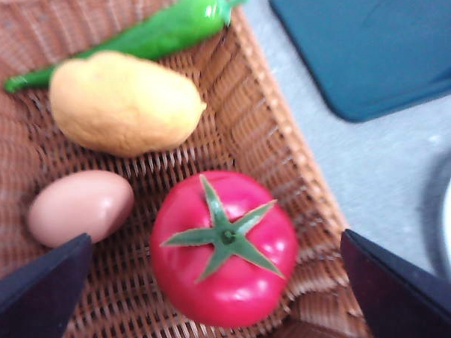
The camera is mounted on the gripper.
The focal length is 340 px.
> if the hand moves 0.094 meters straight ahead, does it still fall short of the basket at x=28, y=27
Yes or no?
yes
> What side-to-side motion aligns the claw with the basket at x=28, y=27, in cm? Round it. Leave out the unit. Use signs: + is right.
-14
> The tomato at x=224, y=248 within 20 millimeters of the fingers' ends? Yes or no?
no
